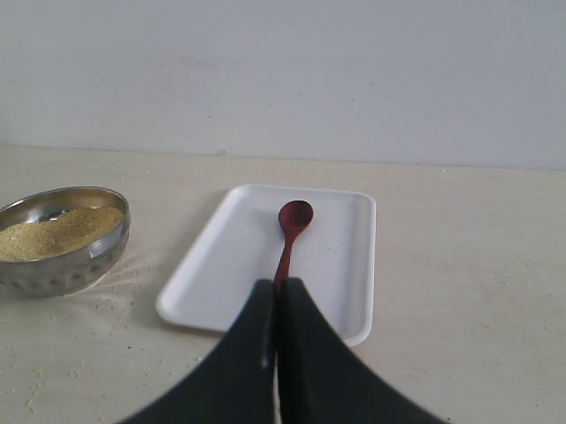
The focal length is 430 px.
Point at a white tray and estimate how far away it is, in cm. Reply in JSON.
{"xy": [236, 251], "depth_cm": 48.6}
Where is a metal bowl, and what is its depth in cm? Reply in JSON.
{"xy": [64, 274], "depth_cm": 38.8}
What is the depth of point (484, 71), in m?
0.59
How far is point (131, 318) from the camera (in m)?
0.40
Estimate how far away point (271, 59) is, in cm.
62.8
